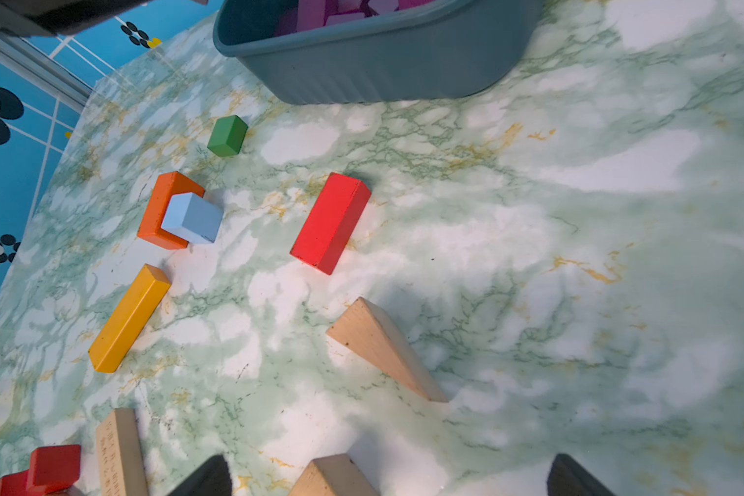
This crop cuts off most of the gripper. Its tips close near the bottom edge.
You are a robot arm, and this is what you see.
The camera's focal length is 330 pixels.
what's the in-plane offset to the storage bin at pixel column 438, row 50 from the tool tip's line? Just 2.9 centimetres right and 11.4 centimetres up.
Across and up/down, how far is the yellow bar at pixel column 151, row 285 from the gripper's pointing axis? The gripper should go 19.8 centimetres left and 3.7 centimetres down.
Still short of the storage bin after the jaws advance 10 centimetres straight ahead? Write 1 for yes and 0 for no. 1
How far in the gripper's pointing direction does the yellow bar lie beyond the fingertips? 18.7 centimetres ahead.
